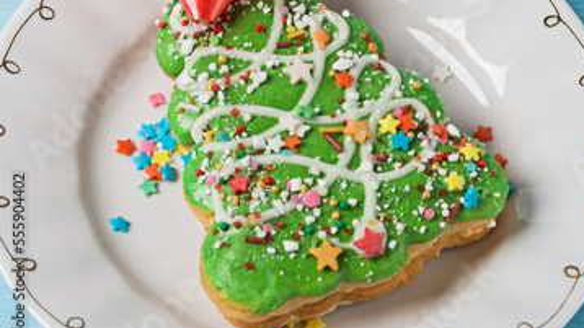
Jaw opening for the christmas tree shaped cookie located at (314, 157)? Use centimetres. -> 8.2 centimeters wide.
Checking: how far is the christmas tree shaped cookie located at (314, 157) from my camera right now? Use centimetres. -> 45.6 centimeters, roughly.
